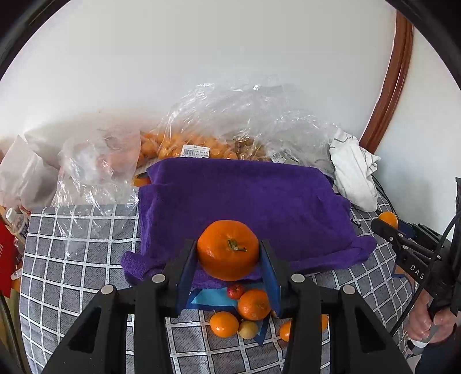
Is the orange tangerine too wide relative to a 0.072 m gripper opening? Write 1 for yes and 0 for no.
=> 0
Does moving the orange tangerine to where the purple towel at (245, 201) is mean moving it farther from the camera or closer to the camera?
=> Farther
